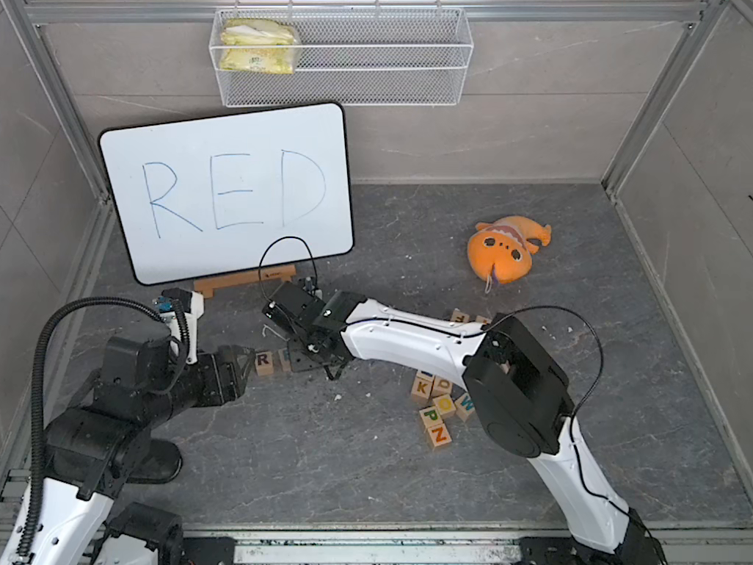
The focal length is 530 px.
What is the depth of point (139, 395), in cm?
53.0
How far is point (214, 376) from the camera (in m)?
0.636
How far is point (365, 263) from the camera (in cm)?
109.5
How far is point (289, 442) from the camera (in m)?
0.867
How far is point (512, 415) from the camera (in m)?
0.531
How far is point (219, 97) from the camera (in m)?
0.950
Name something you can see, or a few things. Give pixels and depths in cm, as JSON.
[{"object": "orange plush toy", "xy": [502, 251], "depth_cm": 100.9}, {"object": "white wire mesh basket", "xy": [426, 65], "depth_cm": 90.1}, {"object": "whiteboard with RED text", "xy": [195, 198], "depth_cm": 94.6}]
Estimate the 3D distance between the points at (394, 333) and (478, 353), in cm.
10.4
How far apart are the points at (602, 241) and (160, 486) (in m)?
0.971
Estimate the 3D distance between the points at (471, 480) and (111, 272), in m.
0.773
